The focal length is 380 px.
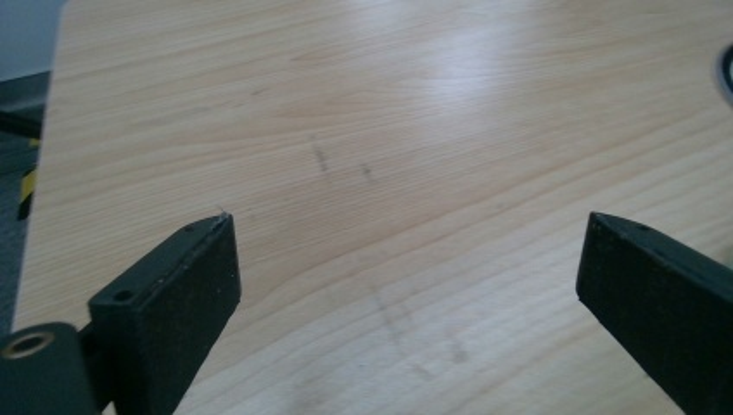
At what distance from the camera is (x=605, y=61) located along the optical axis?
25.5 cm

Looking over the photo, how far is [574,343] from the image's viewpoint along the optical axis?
148 millimetres

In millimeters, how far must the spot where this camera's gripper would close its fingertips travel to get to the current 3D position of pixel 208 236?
55

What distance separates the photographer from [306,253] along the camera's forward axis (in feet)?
0.584

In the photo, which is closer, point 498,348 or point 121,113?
point 498,348

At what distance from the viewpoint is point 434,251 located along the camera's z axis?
6.90 inches

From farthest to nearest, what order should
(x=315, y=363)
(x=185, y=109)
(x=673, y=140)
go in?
(x=185, y=109), (x=673, y=140), (x=315, y=363)

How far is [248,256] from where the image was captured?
17.8 centimetres

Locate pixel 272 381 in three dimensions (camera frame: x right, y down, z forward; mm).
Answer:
(-37, 67, 145)

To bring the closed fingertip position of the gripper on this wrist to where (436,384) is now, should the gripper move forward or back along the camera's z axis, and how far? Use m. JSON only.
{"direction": "forward", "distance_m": 0.028}

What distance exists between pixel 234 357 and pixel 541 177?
0.564 feet

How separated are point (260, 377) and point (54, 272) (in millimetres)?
118

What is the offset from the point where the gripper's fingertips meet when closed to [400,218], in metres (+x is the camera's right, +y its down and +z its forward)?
(0.007, -0.002, 0.074)

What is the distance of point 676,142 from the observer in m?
0.209

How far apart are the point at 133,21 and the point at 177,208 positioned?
0.720 ft

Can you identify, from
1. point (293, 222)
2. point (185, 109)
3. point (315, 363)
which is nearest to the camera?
point (315, 363)

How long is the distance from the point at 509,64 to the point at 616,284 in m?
0.213

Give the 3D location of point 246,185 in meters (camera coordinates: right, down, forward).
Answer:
(-0.065, -0.012, 0.204)

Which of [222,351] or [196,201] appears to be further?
[196,201]

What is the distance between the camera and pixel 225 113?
24.1 cm

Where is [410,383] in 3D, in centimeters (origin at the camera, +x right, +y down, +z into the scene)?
(1.7, 6.7, 14.3)

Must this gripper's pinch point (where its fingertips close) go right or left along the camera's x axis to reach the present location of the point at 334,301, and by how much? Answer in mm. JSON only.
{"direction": "left", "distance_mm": 24}

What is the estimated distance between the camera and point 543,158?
206 mm

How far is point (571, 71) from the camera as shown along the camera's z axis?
0.250 m

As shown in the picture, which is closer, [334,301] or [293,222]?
[334,301]

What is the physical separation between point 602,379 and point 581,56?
0.711ft
